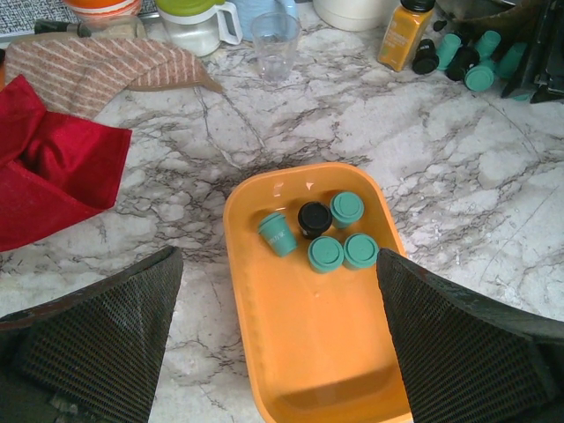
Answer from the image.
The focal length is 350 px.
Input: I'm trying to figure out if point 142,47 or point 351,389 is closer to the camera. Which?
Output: point 351,389
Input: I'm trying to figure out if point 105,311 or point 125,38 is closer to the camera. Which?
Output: point 105,311
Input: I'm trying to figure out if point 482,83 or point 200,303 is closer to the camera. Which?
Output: point 200,303
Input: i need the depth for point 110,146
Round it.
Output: about 44 cm
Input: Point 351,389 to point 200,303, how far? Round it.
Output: about 17 cm
